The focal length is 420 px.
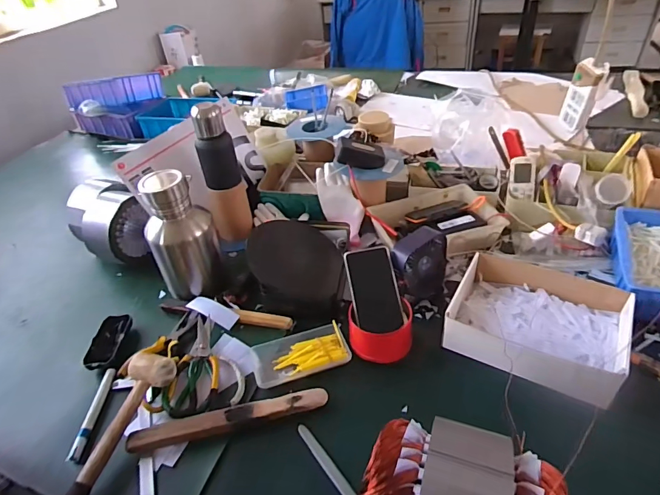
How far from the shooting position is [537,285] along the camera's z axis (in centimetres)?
71.9

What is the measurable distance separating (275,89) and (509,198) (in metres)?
1.009

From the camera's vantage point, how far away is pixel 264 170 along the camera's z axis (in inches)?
42.01

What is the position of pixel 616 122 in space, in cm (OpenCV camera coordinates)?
(86.2, -37.5, 126.4)

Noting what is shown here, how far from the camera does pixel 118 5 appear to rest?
6.539 ft

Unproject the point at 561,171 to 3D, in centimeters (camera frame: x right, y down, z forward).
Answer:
(47.1, -15.5, 85.5)

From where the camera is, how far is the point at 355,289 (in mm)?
688

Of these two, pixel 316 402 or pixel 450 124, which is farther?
pixel 450 124

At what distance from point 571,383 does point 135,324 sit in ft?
2.336

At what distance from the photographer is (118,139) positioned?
4.502ft

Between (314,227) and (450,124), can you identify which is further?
(450,124)

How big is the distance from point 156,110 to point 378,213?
3.059 feet

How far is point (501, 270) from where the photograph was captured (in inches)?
29.35

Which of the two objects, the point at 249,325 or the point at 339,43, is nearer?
the point at 249,325

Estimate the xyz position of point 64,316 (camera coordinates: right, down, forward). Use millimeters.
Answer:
(-514, 135, 812)

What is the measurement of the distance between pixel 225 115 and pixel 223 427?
0.675m

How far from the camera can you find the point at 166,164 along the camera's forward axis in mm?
883

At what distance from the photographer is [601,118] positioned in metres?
1.294

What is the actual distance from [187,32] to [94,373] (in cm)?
194.1

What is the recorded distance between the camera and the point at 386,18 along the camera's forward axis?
2.526 m

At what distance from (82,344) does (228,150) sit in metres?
0.446

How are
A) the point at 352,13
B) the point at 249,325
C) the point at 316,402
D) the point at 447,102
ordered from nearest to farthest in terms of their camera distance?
1. the point at 316,402
2. the point at 249,325
3. the point at 447,102
4. the point at 352,13

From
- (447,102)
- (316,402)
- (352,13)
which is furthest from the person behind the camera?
(352,13)
